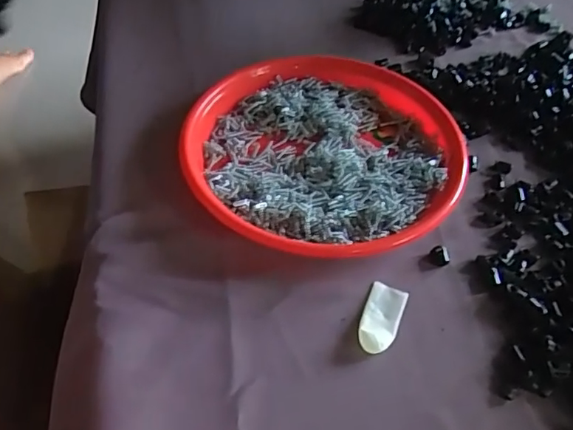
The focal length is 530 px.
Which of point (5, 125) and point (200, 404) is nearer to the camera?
point (200, 404)

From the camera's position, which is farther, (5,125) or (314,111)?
(5,125)

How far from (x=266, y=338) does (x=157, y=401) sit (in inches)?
3.18

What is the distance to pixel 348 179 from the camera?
438 mm

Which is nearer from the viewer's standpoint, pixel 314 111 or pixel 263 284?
pixel 263 284

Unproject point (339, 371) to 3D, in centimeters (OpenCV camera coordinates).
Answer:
(3.5, 10.4, 35.2)

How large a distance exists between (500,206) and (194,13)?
0.46 metres

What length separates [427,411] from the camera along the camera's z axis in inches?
13.25

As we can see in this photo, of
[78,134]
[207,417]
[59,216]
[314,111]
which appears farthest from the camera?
[78,134]

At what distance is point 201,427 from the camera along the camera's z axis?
328mm

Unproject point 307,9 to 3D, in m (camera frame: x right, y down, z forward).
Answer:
(0.027, -0.262, 0.674)

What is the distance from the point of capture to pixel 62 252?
0.74 meters

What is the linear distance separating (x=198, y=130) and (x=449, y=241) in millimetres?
231

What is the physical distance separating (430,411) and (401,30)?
1.350 ft

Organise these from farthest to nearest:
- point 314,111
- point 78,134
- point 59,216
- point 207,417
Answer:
point 78,134 → point 59,216 → point 314,111 → point 207,417

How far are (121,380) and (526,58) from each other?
50.6 cm

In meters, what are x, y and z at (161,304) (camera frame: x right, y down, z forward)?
(-0.090, 0.064, 0.378)

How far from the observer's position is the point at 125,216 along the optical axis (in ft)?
1.39

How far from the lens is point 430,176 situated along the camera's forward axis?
0.44 m

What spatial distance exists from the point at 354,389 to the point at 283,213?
145 millimetres

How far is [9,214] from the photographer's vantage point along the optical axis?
107.5 centimetres

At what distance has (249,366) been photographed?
0.35 meters

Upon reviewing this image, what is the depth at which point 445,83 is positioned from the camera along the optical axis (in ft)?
1.76
